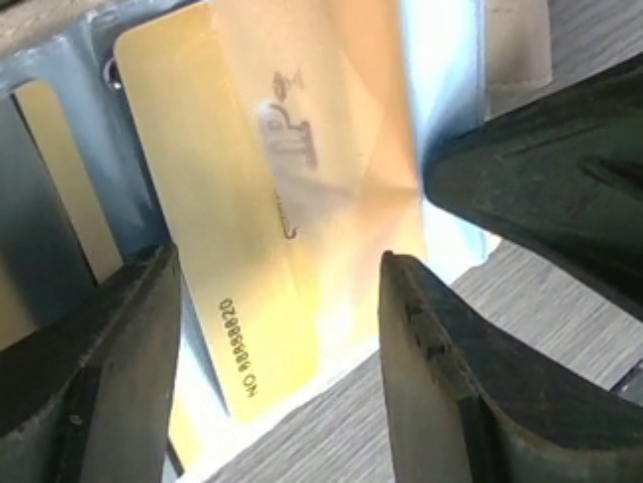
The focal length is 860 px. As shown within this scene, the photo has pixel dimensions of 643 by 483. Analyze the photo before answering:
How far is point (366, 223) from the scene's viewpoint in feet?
0.57

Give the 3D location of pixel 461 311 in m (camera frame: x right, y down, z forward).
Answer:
(0.018, 0.009, 0.114)

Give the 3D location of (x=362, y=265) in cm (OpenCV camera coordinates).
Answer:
(0.8, 0.5, 17.8)

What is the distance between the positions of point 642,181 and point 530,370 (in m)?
0.07

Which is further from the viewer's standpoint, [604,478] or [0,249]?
[0,249]

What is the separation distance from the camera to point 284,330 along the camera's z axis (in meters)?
0.17

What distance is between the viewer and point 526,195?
0.554 ft

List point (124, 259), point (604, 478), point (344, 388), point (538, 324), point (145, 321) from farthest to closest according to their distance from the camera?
point (538, 324) > point (344, 388) > point (124, 259) > point (145, 321) > point (604, 478)

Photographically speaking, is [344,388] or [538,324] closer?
[344,388]

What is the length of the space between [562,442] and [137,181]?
0.296 feet

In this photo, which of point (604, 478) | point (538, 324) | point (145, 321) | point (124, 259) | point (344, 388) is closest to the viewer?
point (604, 478)

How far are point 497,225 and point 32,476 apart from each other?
0.13 metres

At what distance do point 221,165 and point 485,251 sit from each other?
84mm

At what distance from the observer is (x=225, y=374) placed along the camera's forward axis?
16.7 cm

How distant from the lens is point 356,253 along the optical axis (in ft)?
0.57

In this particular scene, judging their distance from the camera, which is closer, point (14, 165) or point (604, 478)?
point (604, 478)

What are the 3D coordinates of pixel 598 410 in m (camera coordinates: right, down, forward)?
(0.025, 0.015, 0.081)

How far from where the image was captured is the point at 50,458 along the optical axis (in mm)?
72

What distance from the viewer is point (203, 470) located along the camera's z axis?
17.9cm

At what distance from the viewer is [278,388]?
178 mm

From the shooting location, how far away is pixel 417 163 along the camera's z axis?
0.18 m

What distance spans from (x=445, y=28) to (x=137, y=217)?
2.81 inches

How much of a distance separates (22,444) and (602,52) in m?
0.20
